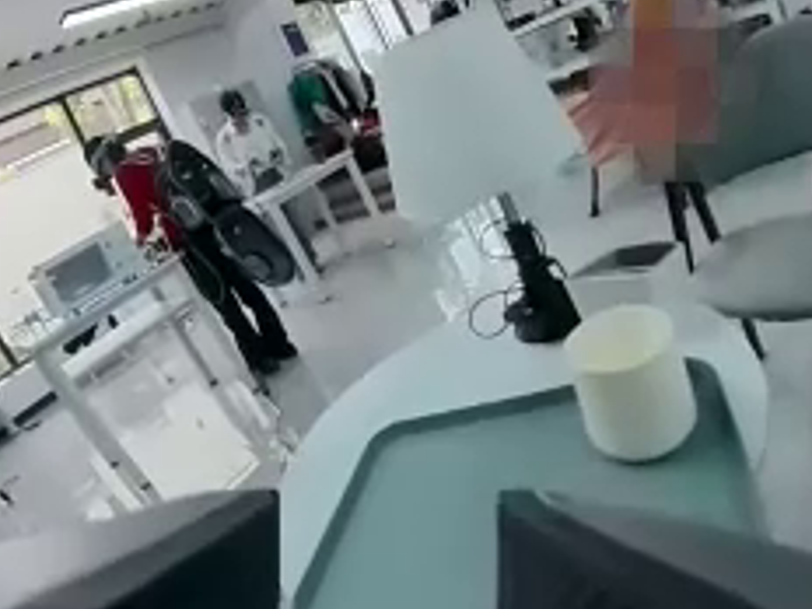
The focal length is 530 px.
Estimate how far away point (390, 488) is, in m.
0.464
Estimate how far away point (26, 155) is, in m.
4.027
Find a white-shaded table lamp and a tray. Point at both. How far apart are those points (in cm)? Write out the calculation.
White-shaded table lamp: at (477, 127), depth ≈ 47.6 cm
Tray: at (407, 558), depth ≈ 37.1 cm
Difference in the image plane ≈ 35.6 cm
Depth difference = 47.6 − 37.1 = 10.5 cm
Distance = √(difference in the image plane² + depth difference²) = √(35.6² + 10.5²) = 37.1 cm
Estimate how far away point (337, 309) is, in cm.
305.1
